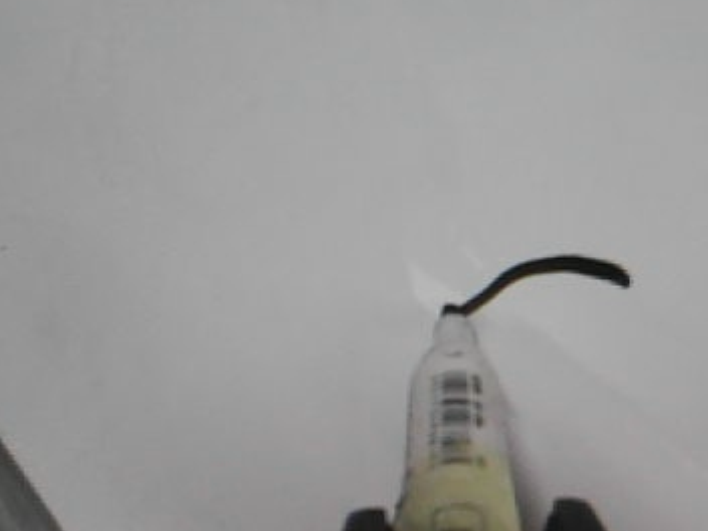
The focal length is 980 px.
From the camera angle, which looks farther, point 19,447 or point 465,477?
point 19,447

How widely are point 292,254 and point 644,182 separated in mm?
76

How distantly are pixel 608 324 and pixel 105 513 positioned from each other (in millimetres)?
126

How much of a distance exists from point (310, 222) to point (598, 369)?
0.070 metres

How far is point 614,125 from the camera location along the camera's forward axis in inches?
6.60

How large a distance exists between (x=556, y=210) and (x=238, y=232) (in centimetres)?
7.4

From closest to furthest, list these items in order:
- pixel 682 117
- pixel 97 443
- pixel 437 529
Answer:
pixel 437 529 → pixel 682 117 → pixel 97 443

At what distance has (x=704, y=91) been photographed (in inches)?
6.25

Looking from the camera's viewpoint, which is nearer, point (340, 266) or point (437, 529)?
point (437, 529)

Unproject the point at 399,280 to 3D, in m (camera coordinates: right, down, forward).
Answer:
(0.009, 0.003, 0.190)

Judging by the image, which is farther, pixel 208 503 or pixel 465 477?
pixel 208 503

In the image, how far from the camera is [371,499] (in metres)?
0.186

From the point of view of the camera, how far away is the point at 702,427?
0.152 meters

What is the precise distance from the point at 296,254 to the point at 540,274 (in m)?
0.056

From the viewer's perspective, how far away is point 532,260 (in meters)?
0.173

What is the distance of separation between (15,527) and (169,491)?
0.046 meters

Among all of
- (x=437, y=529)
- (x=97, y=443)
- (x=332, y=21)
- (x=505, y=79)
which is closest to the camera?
(x=437, y=529)

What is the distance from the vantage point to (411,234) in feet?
0.622

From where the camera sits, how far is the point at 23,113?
0.866 ft

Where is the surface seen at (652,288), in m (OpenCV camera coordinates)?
(0.050, 0.004, 0.160)

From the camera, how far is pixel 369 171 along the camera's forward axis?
0.647 ft

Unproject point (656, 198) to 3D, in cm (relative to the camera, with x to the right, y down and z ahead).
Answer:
(5.1, -1.1, 16.1)

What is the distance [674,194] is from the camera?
0.160m
